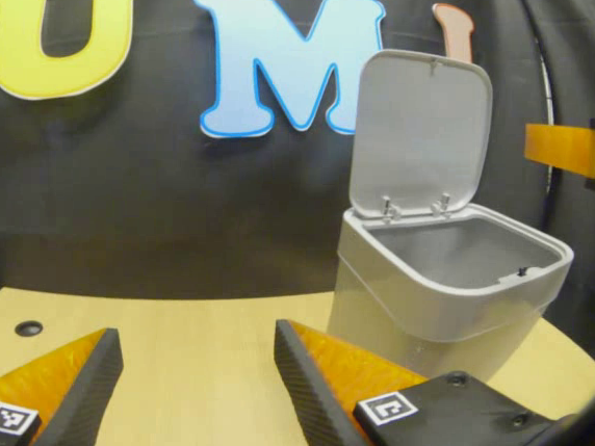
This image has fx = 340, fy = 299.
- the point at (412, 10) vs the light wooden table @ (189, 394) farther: The point at (412, 10)
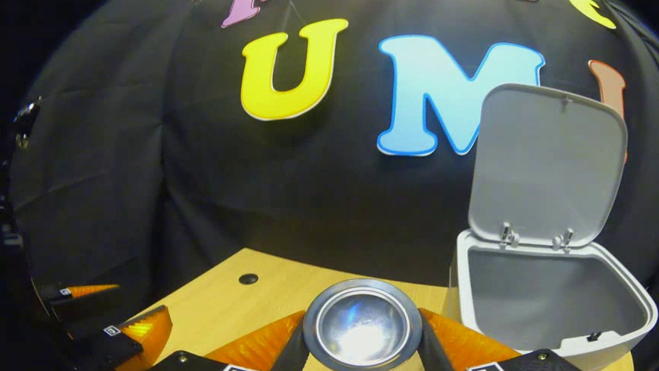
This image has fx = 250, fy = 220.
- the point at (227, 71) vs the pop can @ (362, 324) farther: The point at (227, 71)
